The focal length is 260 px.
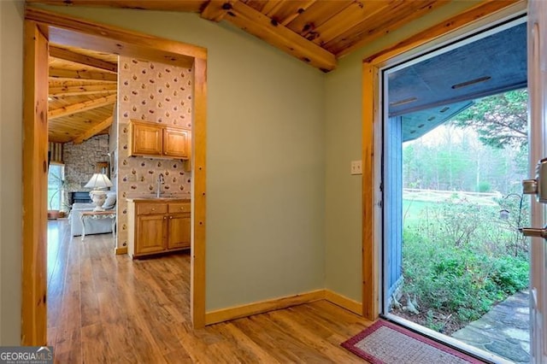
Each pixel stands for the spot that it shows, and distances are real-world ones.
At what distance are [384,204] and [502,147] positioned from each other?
1.46 m

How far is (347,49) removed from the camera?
2.25 meters

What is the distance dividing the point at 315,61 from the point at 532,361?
2.25 meters

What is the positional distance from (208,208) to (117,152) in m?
3.20

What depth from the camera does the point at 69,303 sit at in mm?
2268

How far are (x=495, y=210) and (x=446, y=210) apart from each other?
414 mm

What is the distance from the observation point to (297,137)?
2.36 meters

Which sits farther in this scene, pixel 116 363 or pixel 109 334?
pixel 109 334

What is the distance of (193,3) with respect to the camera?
1800mm

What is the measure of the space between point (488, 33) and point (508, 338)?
7.05ft

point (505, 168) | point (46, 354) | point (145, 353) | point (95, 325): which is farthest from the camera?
point (505, 168)

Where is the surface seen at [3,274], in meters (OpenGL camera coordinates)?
(-1.11, -0.38, -1.09)

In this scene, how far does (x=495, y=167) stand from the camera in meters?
2.54

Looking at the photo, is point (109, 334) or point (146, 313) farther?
point (146, 313)

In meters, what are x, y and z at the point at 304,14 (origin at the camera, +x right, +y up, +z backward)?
(0.23, 1.24, -1.95)

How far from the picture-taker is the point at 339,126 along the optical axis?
7.72 ft

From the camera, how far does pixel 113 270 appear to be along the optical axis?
10.6 ft

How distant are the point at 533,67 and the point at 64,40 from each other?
227 centimetres

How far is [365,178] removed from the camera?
2.09 meters

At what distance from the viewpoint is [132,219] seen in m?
3.79

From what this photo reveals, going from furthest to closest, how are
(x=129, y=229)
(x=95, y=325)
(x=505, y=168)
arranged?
(x=129, y=229) → (x=505, y=168) → (x=95, y=325)

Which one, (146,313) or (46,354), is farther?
(146,313)

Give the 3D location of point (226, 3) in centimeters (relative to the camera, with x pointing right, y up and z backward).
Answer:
(-32, 121, -180)
